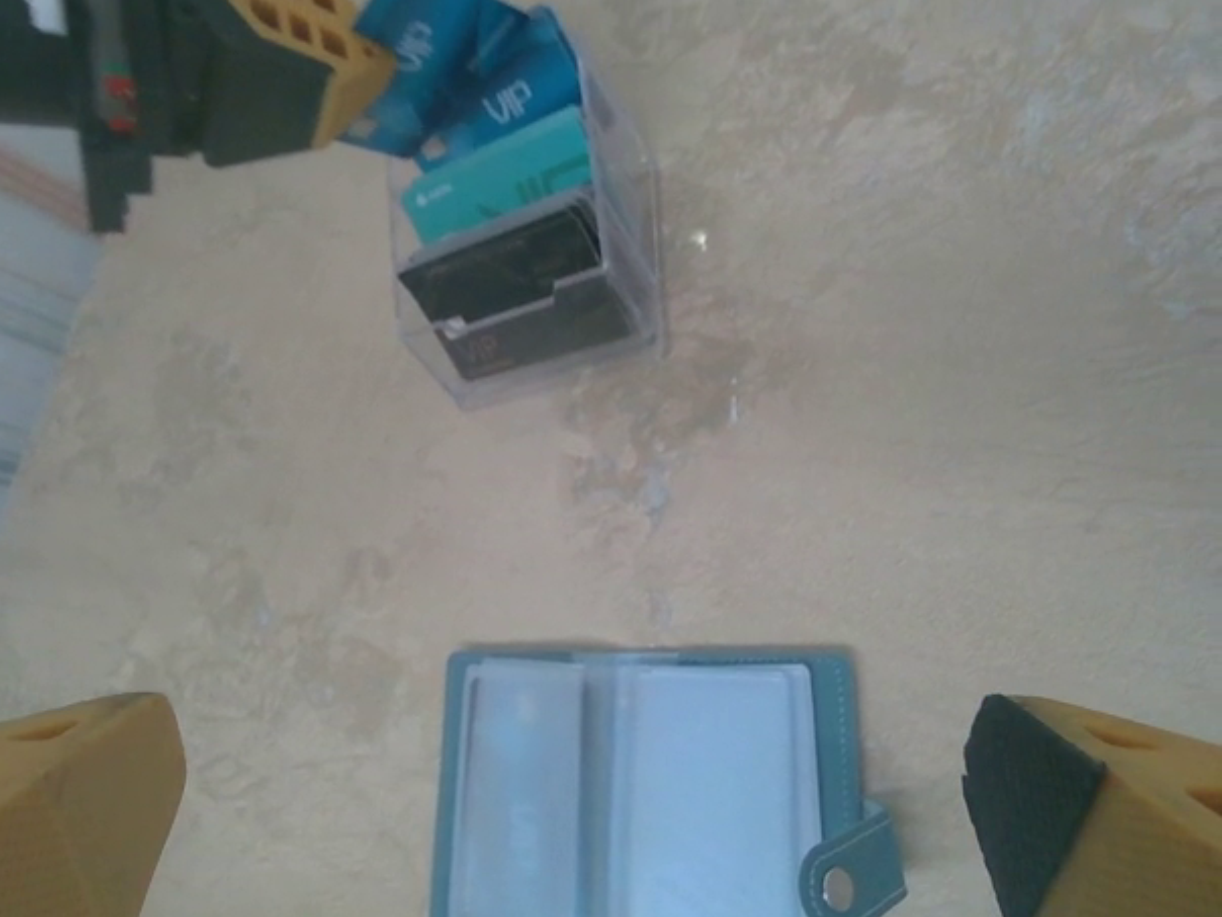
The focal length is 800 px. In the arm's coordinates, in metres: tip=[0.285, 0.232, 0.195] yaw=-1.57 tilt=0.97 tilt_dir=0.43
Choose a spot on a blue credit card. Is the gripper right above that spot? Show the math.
Blue credit card: pixel (537, 162)
Where the gripper would land: (890, 754)
Error right in the picture ≈ -0.092 m
Error up in the picture ≈ 0.217 m
Picture right, in the arm's axes = (cos(yaw), sin(yaw)) = (cos(-1.57), sin(-1.57)) = (0.001, -1.000)
Picture up, in the arm's axes = (-sin(yaw), cos(yaw)) = (1.000, 0.001)
Move = error right * picture right + error up * picture up = -0.092 * (0.001, -1.000) + 0.217 * (1.000, 0.001) = (0.217, 0.092) m
Goal = tip + move = (0.285, 0.232) + (0.217, 0.092) = (0.502, 0.324) m
Length of the move = sqrt(0.217^2 + 0.092^2) = 0.236 m
Lined up (within 0.02 m)? 0.236 >= 0.02, so no
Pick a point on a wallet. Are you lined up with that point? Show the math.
Wallet: pixel (636, 794)
Where the gripper would land: (890, 754)
Error right in the picture ≈ -0.083 m
Error up in the picture ≈ -0.012 m
Picture right, in the arm's axes = (cos(yaw), sin(yaw)) = (cos(-1.57), sin(-1.57)) = (0.001, -1.000)
Picture up, in the arm's axes = (-sin(yaw), cos(yaw)) = (1.000, 0.001)
Move = error right * picture right + error up * picture up = -0.083 * (0.001, -1.000) + (-0.012) * (1.000, 0.001) = (-0.012, 0.083) m
Goal = tip + move = (0.285, 0.232) + (-0.012, 0.083) = (0.273, 0.315) m
Length of the move = sqrt((-0.012)^2 + 0.083^2) = 0.084 m
Lined up (within 0.02 m)? 0.084 >= 0.02, so no
